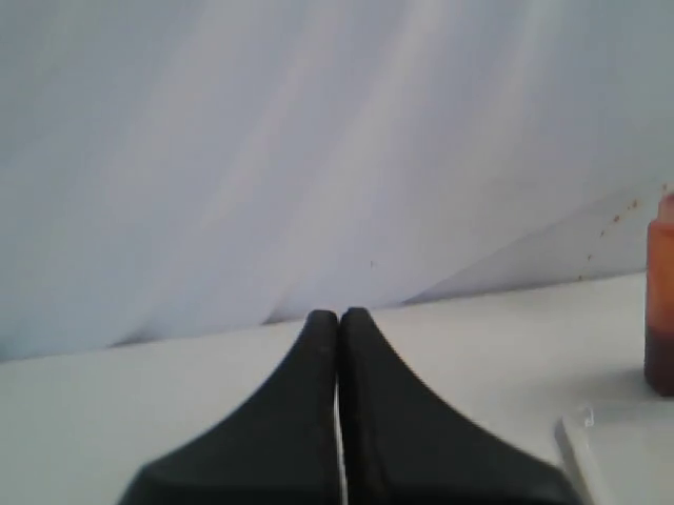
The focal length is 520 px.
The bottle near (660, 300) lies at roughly 47.0 cm from the camera.
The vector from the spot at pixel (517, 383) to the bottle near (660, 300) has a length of 15.0 cm.
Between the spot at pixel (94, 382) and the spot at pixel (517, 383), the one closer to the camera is the spot at pixel (517, 383).
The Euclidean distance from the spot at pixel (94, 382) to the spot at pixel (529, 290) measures 57.4 cm.
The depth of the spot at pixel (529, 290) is 71.9 cm.
